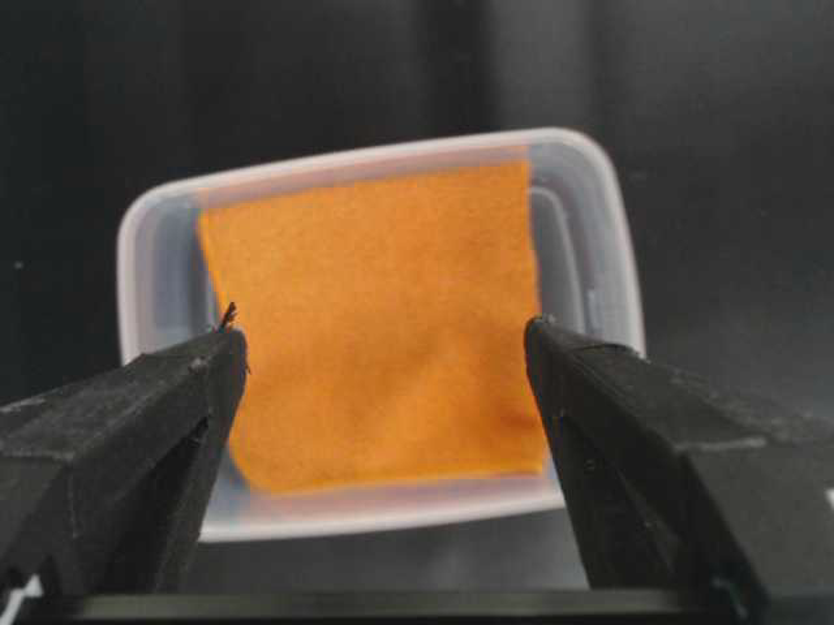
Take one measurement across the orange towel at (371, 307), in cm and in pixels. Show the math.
Real size ≈ 13.0 cm
Endpoints: (362, 182), (385, 480)
Size in the image = √((385 - 362)² + (480 - 182)²) = 299 px
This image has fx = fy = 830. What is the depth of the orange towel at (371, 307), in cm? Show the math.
Distance from the camera = focal length · real size / size in the image = 830 · 13.0 / 299 = 36.1 cm
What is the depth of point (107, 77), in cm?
40.4
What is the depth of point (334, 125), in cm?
39.0
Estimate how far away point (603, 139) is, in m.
0.381
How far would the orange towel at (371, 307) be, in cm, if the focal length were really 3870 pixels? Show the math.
Distance from the camera = focal length · real size / size in the image = 3870 · 13.0 / 299 = 168.3 cm
